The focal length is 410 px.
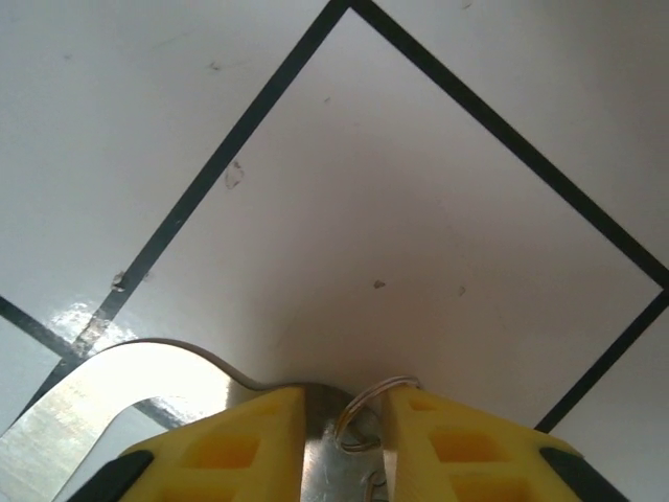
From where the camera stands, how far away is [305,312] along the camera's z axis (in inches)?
3.72

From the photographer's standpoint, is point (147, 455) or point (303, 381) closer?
point (147, 455)

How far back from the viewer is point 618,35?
87 millimetres

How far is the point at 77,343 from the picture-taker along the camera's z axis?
0.094 m

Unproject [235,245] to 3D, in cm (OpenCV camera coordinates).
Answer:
(-2.2, -0.2, 9.2)

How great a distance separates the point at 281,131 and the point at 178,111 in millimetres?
22

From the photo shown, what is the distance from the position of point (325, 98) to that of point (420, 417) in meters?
0.066

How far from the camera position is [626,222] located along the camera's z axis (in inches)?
3.68

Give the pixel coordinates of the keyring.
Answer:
[125,366]

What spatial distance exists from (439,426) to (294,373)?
3.8 cm

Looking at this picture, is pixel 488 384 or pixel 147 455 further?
pixel 488 384

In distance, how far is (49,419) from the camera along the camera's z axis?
0.318ft

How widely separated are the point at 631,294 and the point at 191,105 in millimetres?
109

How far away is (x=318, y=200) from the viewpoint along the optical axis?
9.1 cm

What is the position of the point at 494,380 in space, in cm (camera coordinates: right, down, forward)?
(3.9, 3.0, 9.9)

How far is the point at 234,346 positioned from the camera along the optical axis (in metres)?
0.095

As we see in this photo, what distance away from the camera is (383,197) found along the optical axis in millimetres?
91
